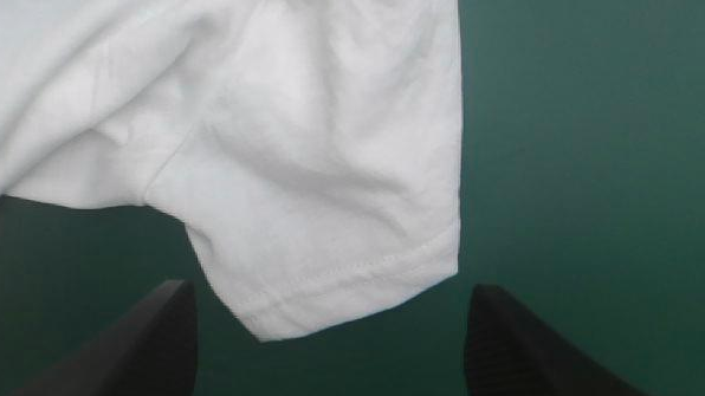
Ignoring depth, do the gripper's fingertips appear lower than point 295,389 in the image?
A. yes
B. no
B
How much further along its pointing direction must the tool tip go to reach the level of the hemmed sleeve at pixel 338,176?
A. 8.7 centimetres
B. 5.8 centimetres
A
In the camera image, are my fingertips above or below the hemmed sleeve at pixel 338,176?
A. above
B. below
B
